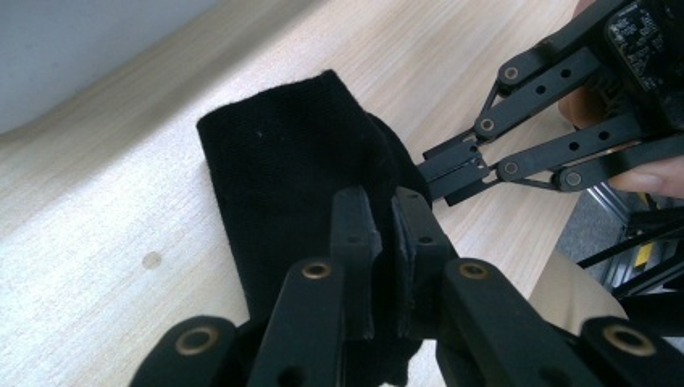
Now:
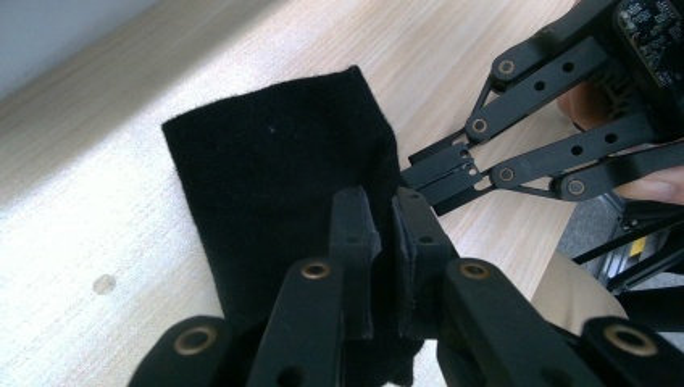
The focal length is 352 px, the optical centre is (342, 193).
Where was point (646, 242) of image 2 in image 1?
[651, 252]
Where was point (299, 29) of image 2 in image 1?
[322, 39]
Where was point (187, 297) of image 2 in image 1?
[223, 275]
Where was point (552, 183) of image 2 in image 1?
[553, 176]
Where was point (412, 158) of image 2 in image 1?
[426, 154]
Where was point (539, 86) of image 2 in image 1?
[540, 90]
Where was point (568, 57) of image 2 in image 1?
[565, 64]
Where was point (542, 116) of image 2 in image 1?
[544, 121]
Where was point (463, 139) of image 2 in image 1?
[472, 137]
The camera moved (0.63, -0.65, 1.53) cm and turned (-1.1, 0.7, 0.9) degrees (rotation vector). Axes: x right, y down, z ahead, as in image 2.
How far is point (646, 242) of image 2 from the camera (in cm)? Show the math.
Match in image 1: (651, 252)
Lens distortion: small
Without the rotation = (651, 252) rotated by (1.1, -0.7, -0.9) degrees = (643, 240)
Parallax in x = 643 - 646 = -3 px, too small to triangulate
Depth by eye ≈ 117.2 cm
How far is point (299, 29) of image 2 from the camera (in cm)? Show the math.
Match in image 1: (322, 39)
Lens distortion: small
Without the rotation = (322, 39) rotated by (1.1, -0.7, -0.9) degrees = (315, 31)
Parallax in x = 315 - 299 = 16 px
Pixels from centre = 315 - 342 = -27 px
Depth = (focal length × move right - pixels from centre × move ahead) / parallax = (352 × 0.63 - (-27) × 1.53) / 16 = (221.76 - (-41.31)) / 16 = 263.07 / 16 = 16.4 cm
